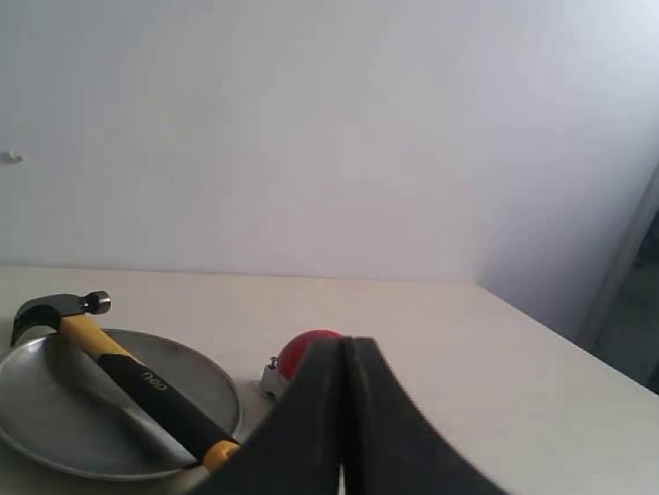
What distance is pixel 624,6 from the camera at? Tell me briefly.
In this image, the depth of pixel 624,6 is roughly 1075 millimetres.
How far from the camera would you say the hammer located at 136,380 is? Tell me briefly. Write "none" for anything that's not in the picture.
Measured from the camera, the hammer located at 136,380 is 471 millimetres away.
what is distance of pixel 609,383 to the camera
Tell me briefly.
Measured from the camera, pixel 609,383 is 904 millimetres away.
